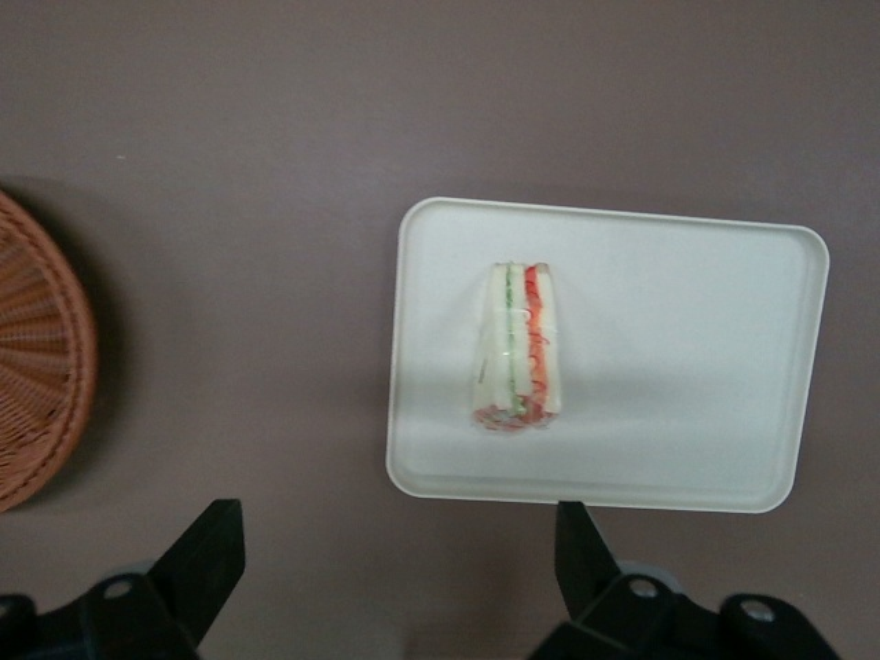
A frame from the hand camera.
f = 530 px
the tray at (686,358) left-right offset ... 235 mm right
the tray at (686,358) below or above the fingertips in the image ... above
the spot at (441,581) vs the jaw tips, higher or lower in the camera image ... lower
